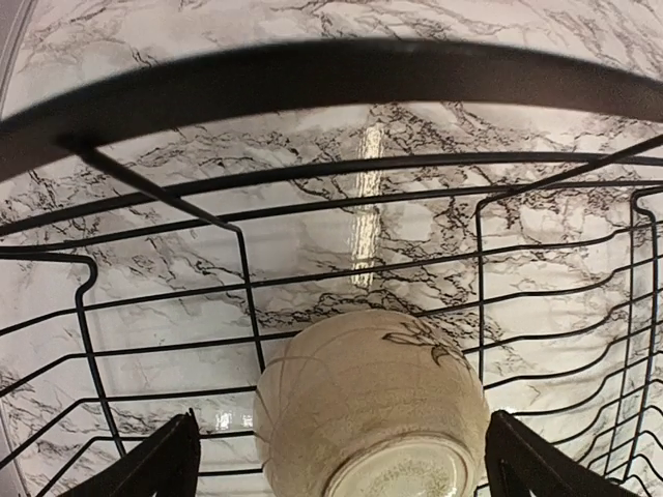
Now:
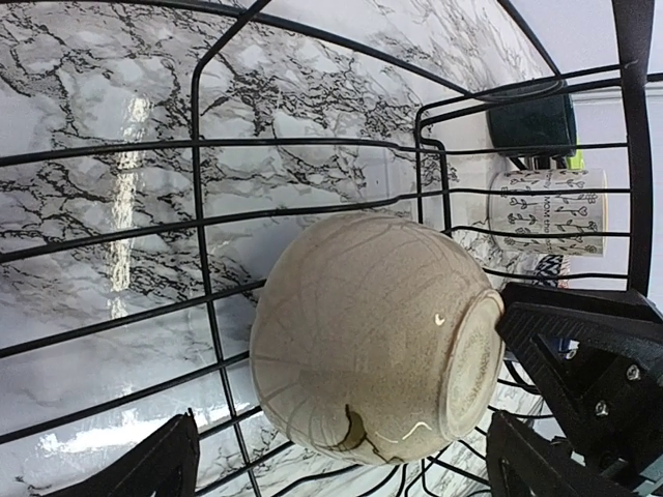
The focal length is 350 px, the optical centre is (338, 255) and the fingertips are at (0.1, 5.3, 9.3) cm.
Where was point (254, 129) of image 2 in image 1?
[507, 224]
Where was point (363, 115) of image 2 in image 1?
[586, 196]
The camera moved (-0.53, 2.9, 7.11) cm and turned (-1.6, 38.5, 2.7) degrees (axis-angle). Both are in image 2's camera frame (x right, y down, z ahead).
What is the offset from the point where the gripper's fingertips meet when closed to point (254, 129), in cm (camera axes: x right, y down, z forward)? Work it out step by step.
Match in image 1: (507, 224)
Lens distortion: large, but it mostly cancels out here
Without the rotation = (507, 224) rotated by (1.6, -38.5, -2.7) degrees = (257, 215)
Shift in y = 215 - 129 = 86 px
Pixels from centre = 215 - 255 = -40 px
Depth = (focal length × move down - pixels from centre × move ahead) / shift = (350 × 2.9 - (-40) × 7.11) / 86 = (1015 - (-284.4)) / 86 = 1299.4 / 86 = 15.1 cm
Right of the camera ≈ -3.9 cm
Down from the camera ≈ -5.8 cm
From the fingertips = (right, down, depth) - fingertips = (-3.9, -5.8, 15.1) - (0.1, 5.3, 9.3) = (-4.0, -11.1, 5.8) cm
Between the fingers? no
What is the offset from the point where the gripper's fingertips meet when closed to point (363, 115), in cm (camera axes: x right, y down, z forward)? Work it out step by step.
Match in image 1: (586, 196)
Lens distortion: large, but it mostly cancels out here
Without the rotation = (586, 196) rotated by (1.6, -38.5, -2.7) degrees = (316, 193)
Shift in y = 193 - 115 = 78 px
Pixels from centre = 193 - 255 = -62 px
Depth = (focal length × move down - pixels from centre × move ahead) / shift = (350 × 2.9 - (-62) × 7.11) / 78 = (1015 - (-440.82)) / 78 = 1455.82 / 78 = 18.7 cm
Right of the camera ≈ 1.4 cm
Down from the camera ≈ -7.9 cm
From the fingertips = (right, down, depth) - fingertips = (1.4, -7.9, 18.7) - (0.1, 5.3, 9.3) = (1.3, -13.2, 9.4) cm
Between the fingers? no
